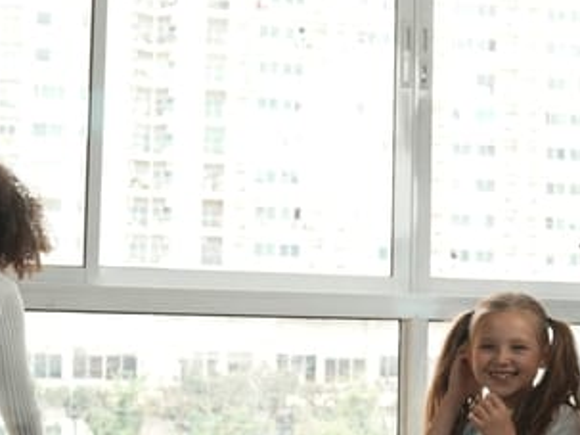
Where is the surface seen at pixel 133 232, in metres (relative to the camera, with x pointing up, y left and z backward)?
(-0.03, 0.35, -3.22)

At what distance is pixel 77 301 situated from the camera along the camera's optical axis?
123 inches

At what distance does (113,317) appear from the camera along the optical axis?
125 inches

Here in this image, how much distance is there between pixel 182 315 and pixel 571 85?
1.10 m

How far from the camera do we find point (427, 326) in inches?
129

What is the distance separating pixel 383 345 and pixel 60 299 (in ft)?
2.45

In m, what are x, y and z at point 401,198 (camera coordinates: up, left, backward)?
(0.05, -0.26, -3.31)

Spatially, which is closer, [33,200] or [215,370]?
[33,200]

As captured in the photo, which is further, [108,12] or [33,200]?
[108,12]

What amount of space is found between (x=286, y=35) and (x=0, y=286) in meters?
1.23

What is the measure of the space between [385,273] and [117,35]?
0.82 meters

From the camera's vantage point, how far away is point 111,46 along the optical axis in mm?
3238

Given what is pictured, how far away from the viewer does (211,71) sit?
3.27m

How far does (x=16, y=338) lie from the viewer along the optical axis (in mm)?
2292

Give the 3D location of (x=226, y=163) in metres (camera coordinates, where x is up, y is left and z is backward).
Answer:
(0.12, 0.14, -3.26)

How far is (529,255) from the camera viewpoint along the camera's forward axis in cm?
337

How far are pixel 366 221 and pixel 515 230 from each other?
368 millimetres

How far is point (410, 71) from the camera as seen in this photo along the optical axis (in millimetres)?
3331

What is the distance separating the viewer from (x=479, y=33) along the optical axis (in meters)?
3.39

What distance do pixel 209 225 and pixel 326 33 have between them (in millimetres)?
531

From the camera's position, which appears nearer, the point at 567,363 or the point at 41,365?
the point at 567,363
